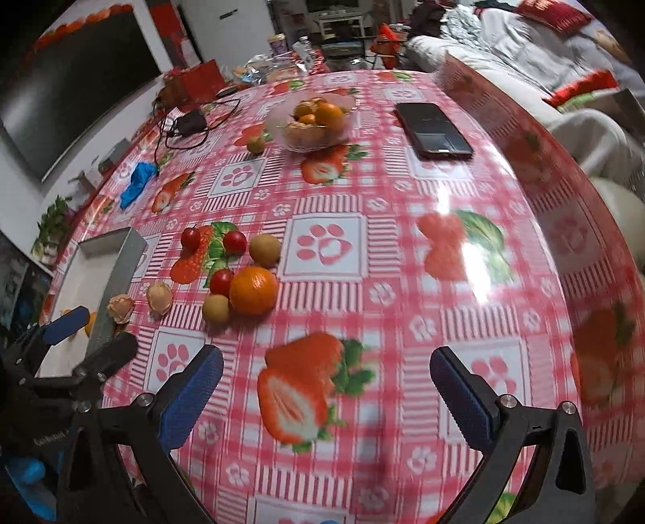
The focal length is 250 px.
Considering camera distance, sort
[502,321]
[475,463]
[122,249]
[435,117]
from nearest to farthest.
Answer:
1. [475,463]
2. [502,321]
3. [122,249]
4. [435,117]

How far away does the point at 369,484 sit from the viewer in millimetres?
116

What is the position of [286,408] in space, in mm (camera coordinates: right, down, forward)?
(-26, 91, 152)

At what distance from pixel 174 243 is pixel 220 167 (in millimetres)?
139

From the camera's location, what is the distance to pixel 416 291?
178mm

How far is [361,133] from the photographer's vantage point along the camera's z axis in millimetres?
297

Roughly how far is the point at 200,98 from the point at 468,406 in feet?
9.214

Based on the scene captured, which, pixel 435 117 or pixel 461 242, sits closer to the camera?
pixel 461 242

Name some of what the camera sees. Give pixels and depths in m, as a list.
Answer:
- black phone [433, 131]: 0.265 m

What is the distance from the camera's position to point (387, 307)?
176mm

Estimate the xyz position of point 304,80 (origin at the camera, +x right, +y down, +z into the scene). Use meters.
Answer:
(-0.049, -0.473, 0.467)

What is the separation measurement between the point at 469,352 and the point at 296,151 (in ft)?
0.973

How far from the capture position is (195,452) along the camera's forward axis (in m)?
0.139

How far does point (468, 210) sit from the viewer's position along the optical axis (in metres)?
0.205

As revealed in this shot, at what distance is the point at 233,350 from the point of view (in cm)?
17.9

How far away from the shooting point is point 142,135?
1463 mm

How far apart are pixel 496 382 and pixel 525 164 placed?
0.847ft

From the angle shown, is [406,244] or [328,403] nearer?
[328,403]
